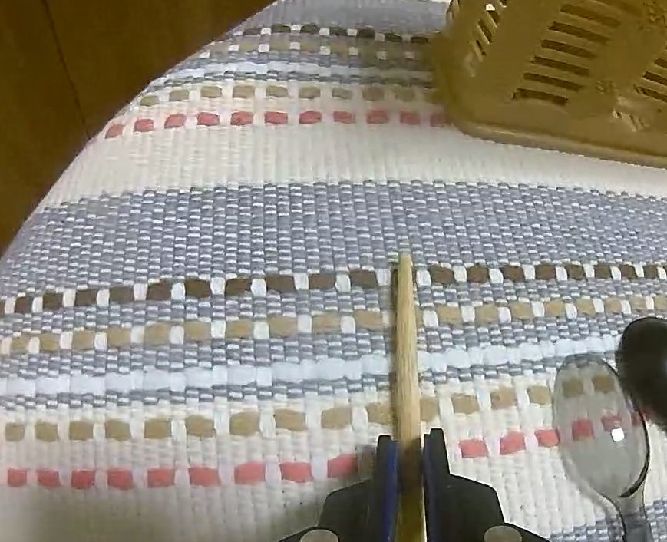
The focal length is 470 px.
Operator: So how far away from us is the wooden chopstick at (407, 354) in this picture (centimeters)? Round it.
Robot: 14 centimeters.
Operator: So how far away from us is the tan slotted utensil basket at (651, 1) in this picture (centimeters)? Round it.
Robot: 11 centimeters.
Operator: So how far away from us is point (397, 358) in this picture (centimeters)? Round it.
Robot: 14 centimeters.
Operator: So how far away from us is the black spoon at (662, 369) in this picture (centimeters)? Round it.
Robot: 13 centimeters.
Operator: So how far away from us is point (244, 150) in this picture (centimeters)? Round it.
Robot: 17 centimeters.
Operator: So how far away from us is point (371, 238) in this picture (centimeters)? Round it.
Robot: 16 centimeters.
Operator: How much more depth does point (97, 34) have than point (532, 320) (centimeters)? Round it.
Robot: 15 centimeters.
